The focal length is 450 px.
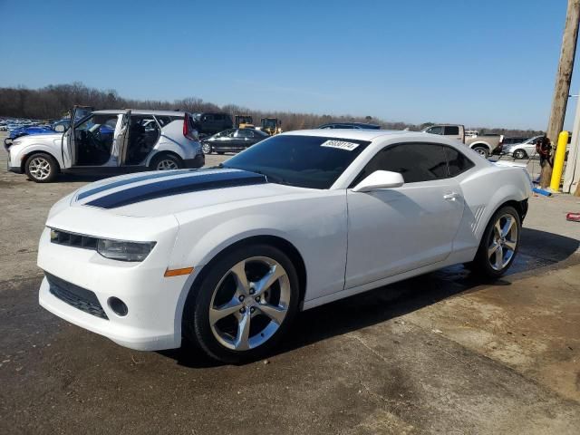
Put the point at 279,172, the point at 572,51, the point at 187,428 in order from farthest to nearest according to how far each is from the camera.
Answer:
the point at 572,51 → the point at 279,172 → the point at 187,428

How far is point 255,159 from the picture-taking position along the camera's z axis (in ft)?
12.7

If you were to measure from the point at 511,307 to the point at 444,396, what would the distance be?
1763mm

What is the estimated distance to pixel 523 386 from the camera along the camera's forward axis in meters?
2.66

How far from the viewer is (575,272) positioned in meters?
5.04

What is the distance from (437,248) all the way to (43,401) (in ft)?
9.85

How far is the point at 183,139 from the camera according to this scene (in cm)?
1031

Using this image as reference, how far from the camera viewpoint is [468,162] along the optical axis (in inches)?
168

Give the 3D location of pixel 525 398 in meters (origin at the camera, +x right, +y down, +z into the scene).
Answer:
(1.32, 1.02, 2.54)

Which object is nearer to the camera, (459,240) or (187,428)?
(187,428)

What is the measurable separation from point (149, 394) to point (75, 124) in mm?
8804

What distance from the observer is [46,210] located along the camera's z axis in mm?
7145

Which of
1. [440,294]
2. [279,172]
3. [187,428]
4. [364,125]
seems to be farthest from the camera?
[364,125]

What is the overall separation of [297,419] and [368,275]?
1.31 meters

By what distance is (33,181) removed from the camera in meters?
10.4

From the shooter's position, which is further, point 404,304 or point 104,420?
point 404,304

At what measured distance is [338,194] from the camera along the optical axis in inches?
121

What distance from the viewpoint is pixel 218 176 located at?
327 cm

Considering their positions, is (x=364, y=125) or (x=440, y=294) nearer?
(x=440, y=294)

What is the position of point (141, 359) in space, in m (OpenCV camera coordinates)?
(-0.92, 0.88, 2.80)

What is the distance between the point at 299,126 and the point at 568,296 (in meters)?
67.0

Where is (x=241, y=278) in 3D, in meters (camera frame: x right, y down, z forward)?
(-0.29, 0.36, 2.67)

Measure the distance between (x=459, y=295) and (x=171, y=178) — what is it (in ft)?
9.06
